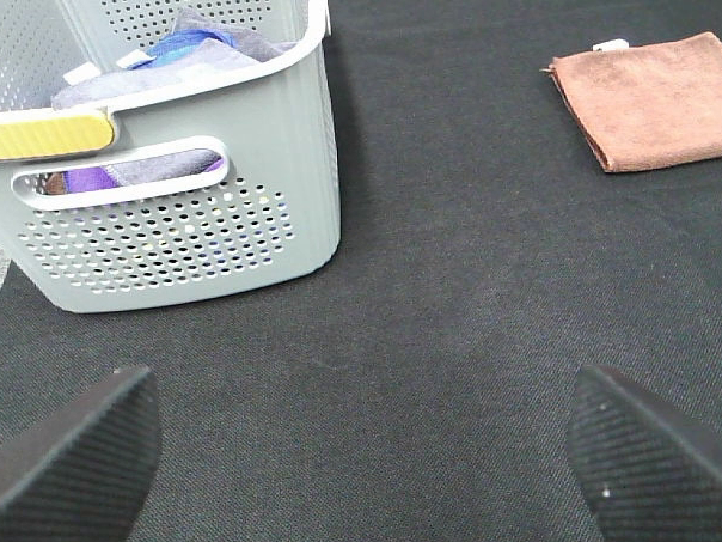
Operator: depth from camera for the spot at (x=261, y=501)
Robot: 34.6 centimetres
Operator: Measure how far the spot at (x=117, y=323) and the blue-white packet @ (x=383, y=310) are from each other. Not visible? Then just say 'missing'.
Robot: missing
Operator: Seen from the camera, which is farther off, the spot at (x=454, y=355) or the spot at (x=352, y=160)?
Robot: the spot at (x=352, y=160)
